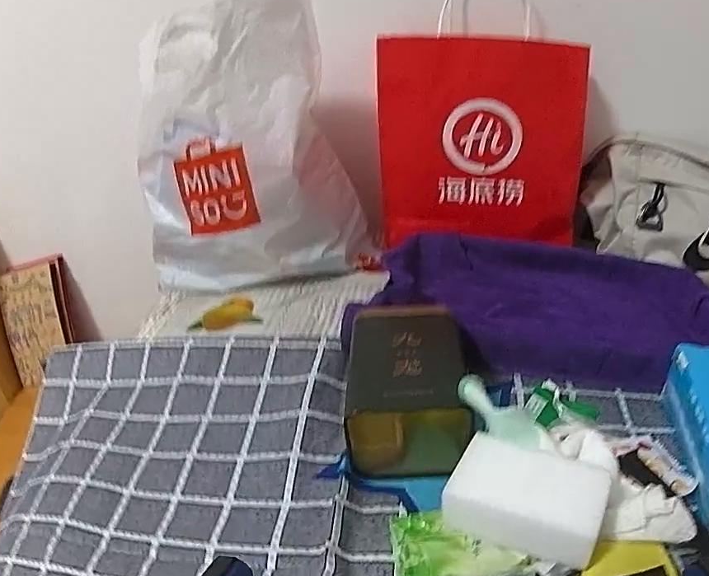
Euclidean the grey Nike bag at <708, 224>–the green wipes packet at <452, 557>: 500 mm
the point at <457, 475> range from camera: 239 mm
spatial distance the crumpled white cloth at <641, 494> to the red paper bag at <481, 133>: 419 mm
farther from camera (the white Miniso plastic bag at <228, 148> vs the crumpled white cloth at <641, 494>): the white Miniso plastic bag
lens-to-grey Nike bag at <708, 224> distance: 490 mm
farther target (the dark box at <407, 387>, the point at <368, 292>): the point at <368, 292>
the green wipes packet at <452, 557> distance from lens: 228 mm
